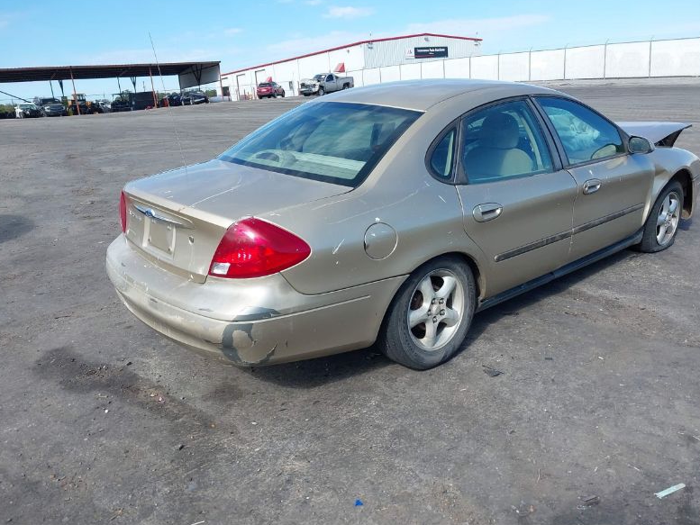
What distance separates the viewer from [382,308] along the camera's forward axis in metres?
3.33

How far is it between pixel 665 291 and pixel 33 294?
4924 mm

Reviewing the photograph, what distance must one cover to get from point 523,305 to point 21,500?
331 cm

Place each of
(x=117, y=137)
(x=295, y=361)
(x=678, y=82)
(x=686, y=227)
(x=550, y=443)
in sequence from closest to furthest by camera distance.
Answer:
(x=550, y=443), (x=295, y=361), (x=686, y=227), (x=117, y=137), (x=678, y=82)

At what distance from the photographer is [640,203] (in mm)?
5100

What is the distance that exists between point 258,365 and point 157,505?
781 millimetres

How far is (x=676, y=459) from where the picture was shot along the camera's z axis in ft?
9.15

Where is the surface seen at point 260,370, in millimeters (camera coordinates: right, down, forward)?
(-525, 637, 3767)

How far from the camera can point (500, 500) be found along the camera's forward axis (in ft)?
8.48

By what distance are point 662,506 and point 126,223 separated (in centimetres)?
315

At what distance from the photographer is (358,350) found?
397 cm

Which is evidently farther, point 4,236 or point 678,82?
point 678,82

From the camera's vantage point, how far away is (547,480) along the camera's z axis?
2690 mm

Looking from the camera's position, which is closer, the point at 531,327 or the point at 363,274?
the point at 363,274

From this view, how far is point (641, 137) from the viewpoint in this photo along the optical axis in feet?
17.0

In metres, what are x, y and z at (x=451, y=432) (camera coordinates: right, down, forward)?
(0.49, 0.82, 3.05)

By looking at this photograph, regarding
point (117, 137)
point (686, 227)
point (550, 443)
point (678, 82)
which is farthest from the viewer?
point (678, 82)

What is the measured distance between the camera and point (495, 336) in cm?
410

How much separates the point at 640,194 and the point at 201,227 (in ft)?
11.9

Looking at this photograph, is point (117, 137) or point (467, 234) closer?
point (467, 234)

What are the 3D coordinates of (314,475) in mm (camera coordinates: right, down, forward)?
(-153, 932, 2792)

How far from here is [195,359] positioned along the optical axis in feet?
12.8

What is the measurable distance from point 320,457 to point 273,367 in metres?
0.97
